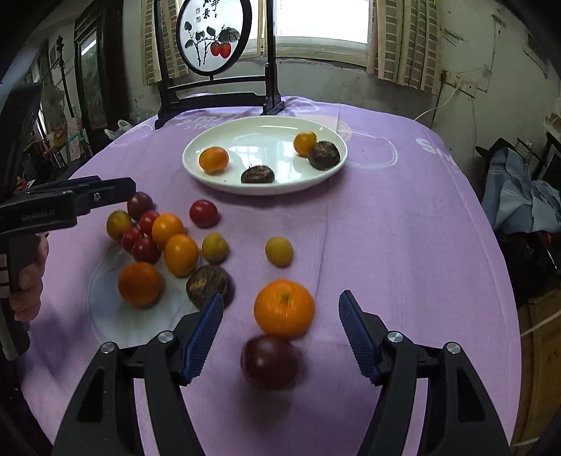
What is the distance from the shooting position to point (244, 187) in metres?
0.228

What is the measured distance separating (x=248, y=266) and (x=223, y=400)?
0.409 feet

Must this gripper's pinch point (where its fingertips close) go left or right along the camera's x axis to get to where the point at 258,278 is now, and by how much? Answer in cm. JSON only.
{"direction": "left", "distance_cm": 2.2}

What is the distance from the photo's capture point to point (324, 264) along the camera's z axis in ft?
0.662

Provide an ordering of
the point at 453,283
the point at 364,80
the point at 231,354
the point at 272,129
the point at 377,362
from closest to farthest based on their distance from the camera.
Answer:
the point at 377,362 < the point at 231,354 < the point at 453,283 < the point at 272,129 < the point at 364,80

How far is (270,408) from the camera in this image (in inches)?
4.70

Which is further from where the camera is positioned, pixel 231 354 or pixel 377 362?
pixel 231 354

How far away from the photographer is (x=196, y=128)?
0.431 metres

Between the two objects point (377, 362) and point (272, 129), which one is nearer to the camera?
point (377, 362)

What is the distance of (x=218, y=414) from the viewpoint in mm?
114

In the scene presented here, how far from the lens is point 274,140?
0.366 m

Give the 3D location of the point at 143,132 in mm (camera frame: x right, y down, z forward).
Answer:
(-403, -311, 479)

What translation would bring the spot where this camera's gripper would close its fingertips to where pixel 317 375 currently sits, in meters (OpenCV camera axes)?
(0.025, 0.065, 0.006)

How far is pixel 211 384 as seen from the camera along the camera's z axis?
0.427 feet

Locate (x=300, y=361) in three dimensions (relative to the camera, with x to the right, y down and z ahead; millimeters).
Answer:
(14, 92, 144)

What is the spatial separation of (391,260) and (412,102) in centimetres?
104.5

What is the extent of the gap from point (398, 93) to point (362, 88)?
0.598ft

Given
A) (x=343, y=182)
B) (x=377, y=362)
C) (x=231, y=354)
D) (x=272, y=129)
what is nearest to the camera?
(x=377, y=362)

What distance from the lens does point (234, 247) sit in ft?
0.716

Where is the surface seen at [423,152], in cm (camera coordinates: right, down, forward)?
(29.0, -17.6, 34.6)

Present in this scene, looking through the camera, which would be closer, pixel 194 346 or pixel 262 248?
pixel 194 346

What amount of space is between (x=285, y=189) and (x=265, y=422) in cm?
22.7

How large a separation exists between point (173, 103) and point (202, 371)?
0.700m

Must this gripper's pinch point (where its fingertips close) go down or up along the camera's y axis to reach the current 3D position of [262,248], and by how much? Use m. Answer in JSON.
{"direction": "up", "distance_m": 0.026}

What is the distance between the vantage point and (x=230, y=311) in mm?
173

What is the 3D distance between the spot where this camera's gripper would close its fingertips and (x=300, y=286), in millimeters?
31

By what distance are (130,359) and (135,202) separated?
0.757 feet
